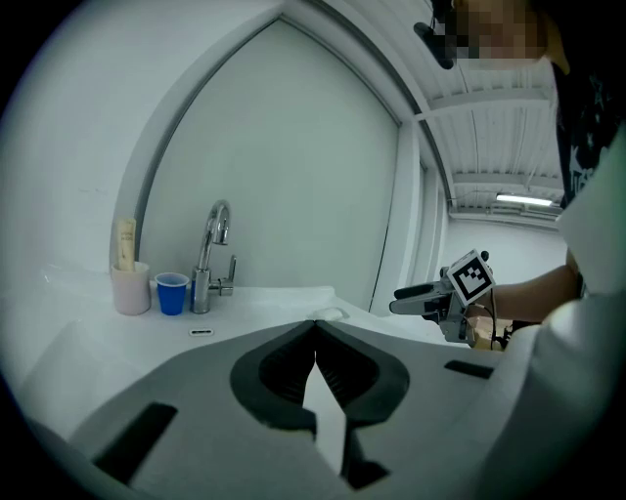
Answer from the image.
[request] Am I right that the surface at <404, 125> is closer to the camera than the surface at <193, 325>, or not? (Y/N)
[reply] N.
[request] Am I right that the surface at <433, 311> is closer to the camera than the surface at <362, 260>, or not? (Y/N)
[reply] Y.
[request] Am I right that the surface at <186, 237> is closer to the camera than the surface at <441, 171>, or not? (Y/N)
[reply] Y.
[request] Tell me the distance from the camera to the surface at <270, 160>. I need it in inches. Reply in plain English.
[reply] Relative to the camera, the surface at <270, 160> sits at a depth of 21.1 inches.
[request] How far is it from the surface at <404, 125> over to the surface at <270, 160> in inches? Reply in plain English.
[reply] Measured point to point, the surface at <404, 125> and the surface at <270, 160> are 68.4 inches apart.
